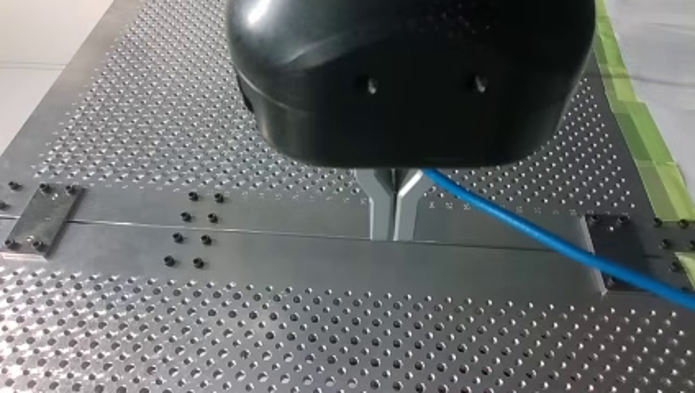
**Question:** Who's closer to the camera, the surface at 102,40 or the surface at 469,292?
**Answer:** the surface at 469,292

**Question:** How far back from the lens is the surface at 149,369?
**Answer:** ~45.2 centimetres

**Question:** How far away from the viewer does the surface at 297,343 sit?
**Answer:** ~46.5 centimetres

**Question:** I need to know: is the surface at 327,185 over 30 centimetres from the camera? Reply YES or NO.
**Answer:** YES

